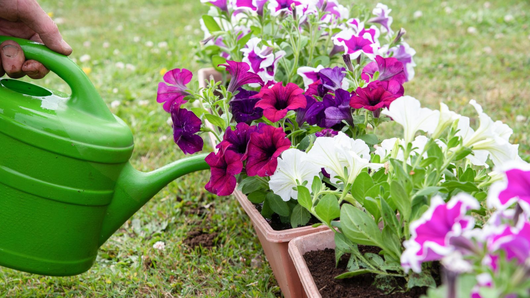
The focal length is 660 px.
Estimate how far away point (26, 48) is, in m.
1.011
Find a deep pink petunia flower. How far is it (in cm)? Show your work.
Position in the image: (280, 100)
Endpoints: (254, 106), (303, 94)
Apparent size = sqrt((303 - 254)**2 + (106 - 94)**2) = 50 px
Physical size ~ 7.7 cm
Depth = focal length * physical size / apparent size = 660 * 7.7 / 50 = 101.6 cm
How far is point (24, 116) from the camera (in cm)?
96.3
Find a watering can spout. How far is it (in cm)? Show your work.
Position in the image: (143, 190)
Endpoints: (101, 229), (206, 153)
Apparent size = sqrt((206 - 101)**2 + (229 - 153)**2) = 130 px
Physical size ~ 21.1 cm
Depth = focal length * physical size / apparent size = 660 * 21.1 / 130 = 107.1 cm
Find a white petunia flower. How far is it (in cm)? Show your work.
Position in the image: (341, 157)
Endpoints: (310, 150), (381, 166)
Apparent size = sqrt((381 - 310)**2 + (166 - 150)**2) = 73 px
Physical size ~ 10.0 cm
Depth = focal length * physical size / apparent size = 660 * 10.0 / 73 = 90.4 cm
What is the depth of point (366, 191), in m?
0.876
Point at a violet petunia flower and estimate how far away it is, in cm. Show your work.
Position in the image: (437, 230)
Endpoints: (403, 268), (470, 195)
Apparent size = sqrt((470 - 403)**2 + (268 - 195)**2) = 99 px
Physical size ~ 10.0 cm
Depth = focal length * physical size / apparent size = 660 * 10.0 / 99 = 66.7 cm
